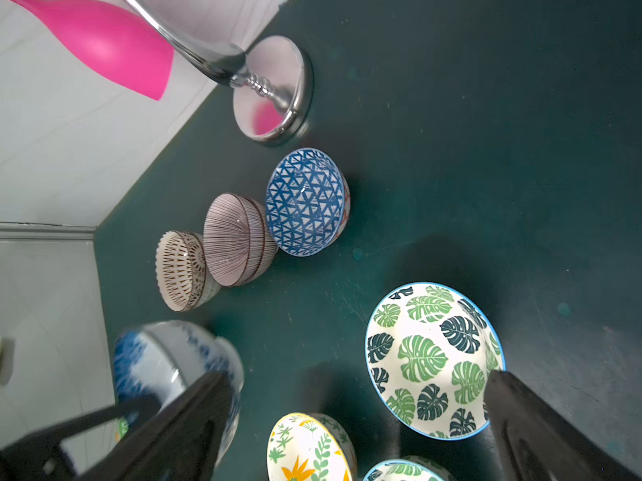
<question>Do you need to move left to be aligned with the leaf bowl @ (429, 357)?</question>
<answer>No.</answer>
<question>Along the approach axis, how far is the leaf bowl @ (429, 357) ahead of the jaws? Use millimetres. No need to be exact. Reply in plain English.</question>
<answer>135 mm ahead.</answer>
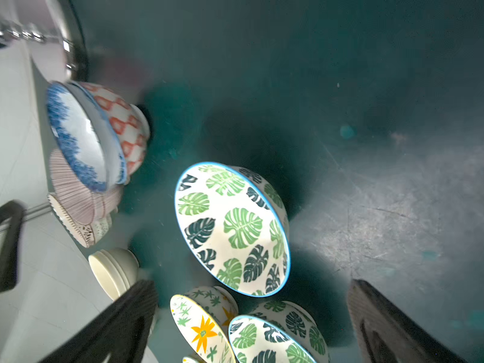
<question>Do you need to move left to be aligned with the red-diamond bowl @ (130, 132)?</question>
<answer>Yes.</answer>
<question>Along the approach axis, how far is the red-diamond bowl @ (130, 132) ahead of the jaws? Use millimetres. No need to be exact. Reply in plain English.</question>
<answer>172 mm ahead.</answer>
